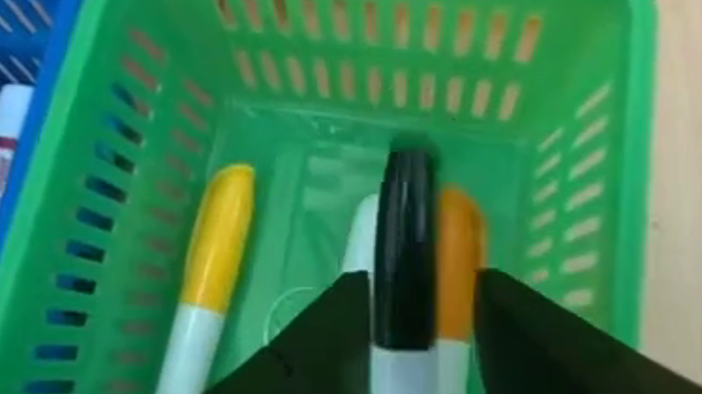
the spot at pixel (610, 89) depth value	11.6 centimetres.
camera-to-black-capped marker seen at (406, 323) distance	12.6 centimetres.
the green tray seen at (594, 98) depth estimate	12.5 centimetres.
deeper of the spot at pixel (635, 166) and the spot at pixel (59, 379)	The spot at pixel (59, 379).
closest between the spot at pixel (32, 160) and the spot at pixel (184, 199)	The spot at pixel (32, 160).
